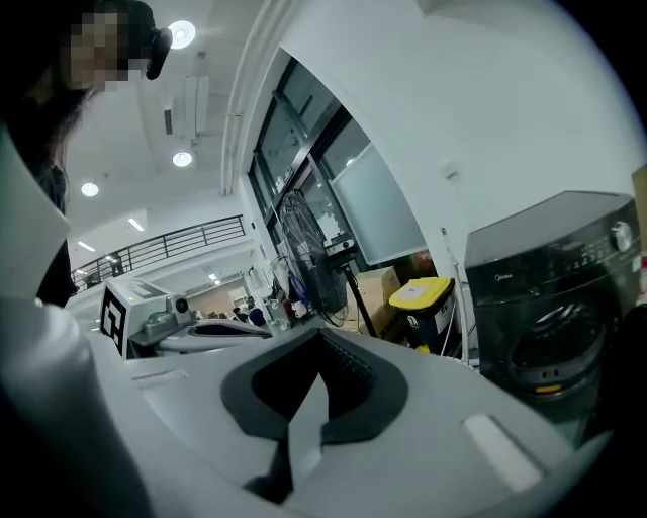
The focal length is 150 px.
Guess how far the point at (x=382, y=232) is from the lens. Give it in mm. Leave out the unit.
1633
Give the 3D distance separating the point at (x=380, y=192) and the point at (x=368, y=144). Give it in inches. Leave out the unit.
22.4
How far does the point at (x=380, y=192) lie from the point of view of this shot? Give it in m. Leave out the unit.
1.496
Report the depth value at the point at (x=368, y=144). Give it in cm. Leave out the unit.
142.2
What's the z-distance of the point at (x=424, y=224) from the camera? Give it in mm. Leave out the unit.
978
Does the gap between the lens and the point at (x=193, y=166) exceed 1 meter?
yes
